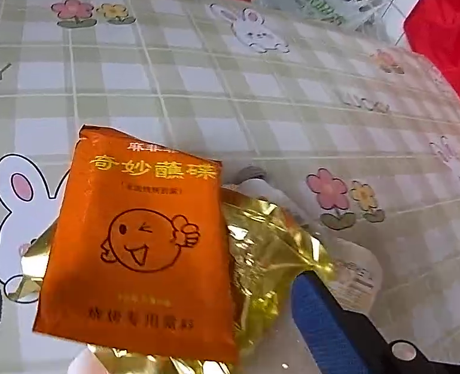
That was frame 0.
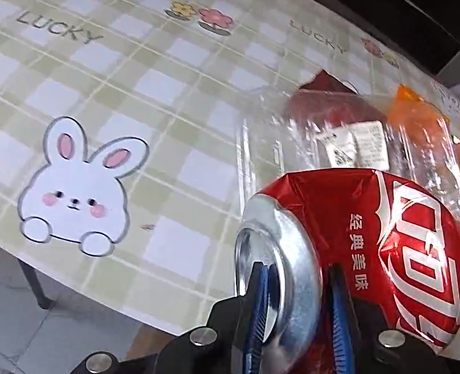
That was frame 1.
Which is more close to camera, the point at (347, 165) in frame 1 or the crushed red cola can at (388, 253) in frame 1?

Going with the crushed red cola can at (388, 253) in frame 1.

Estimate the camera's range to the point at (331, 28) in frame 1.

It's about 491 mm away.

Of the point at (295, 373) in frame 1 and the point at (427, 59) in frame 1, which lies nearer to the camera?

The point at (295, 373) in frame 1 is closer.

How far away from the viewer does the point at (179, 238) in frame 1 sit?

Around 211 mm.

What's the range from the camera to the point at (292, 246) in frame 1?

103 mm or so.

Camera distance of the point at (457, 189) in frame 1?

It's roughly 241 mm from the lens.

